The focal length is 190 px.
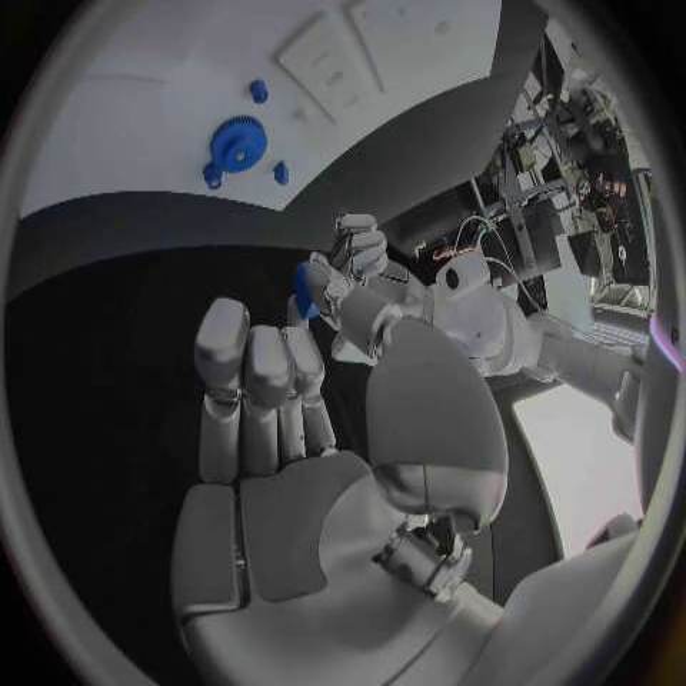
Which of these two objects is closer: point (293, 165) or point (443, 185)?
point (293, 165)

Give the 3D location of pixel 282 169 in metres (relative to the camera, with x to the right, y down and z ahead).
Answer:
(-0.072, -0.182, 0.209)

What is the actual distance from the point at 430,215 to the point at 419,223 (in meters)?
0.114

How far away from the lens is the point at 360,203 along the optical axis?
1.493ft

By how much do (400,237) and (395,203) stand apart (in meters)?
1.134

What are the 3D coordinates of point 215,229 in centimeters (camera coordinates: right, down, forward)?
(-21.3, -15.8, 27.6)

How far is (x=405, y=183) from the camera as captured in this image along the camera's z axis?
417mm

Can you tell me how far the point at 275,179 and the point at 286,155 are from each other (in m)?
0.031

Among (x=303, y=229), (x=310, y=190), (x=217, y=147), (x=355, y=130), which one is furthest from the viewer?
(x=303, y=229)

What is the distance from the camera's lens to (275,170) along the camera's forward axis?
0.702 ft

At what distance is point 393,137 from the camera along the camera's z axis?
0.242 m

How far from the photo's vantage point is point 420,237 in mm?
1504

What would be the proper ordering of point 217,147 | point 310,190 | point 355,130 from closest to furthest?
point 217,147 → point 355,130 → point 310,190

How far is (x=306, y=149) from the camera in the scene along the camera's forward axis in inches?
8.19

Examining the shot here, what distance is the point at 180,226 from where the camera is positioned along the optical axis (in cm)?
21.3

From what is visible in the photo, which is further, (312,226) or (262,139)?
(312,226)

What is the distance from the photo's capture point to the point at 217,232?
0.946 feet

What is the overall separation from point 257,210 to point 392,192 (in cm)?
35.6

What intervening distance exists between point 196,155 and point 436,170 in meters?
0.514

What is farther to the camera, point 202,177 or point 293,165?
point 293,165

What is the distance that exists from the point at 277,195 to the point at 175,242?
185mm

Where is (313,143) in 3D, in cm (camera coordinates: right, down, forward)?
(-3.1, -21.0, 20.2)

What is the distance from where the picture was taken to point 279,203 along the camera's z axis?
0.303m
